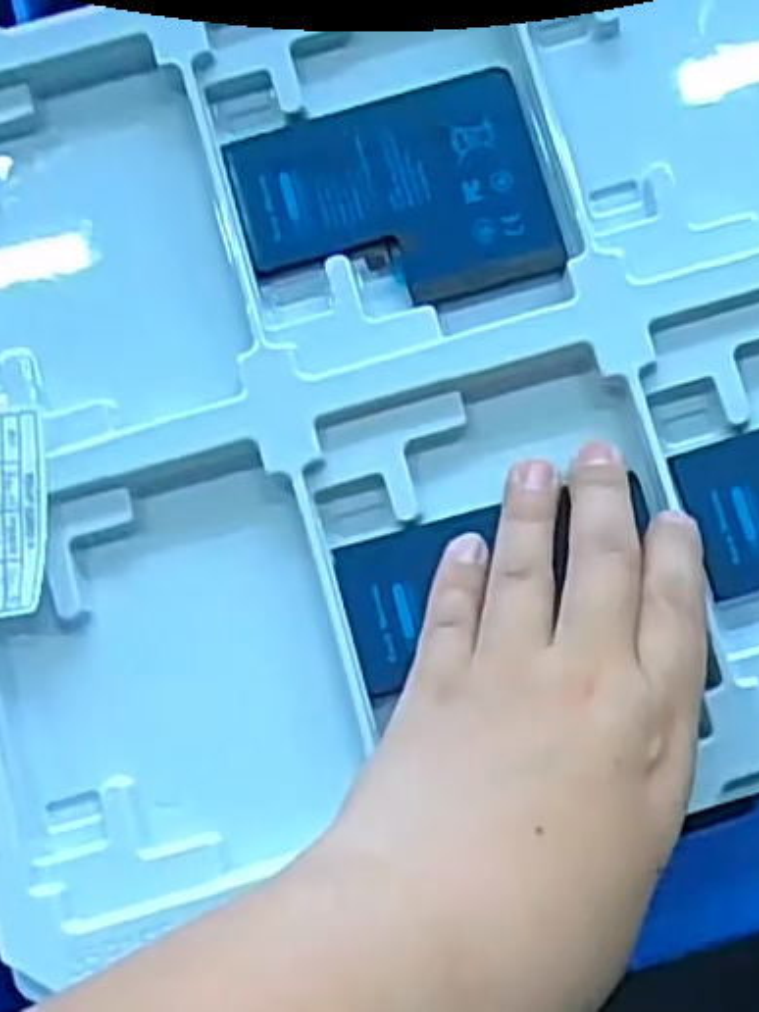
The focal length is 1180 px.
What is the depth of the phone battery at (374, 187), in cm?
34.8
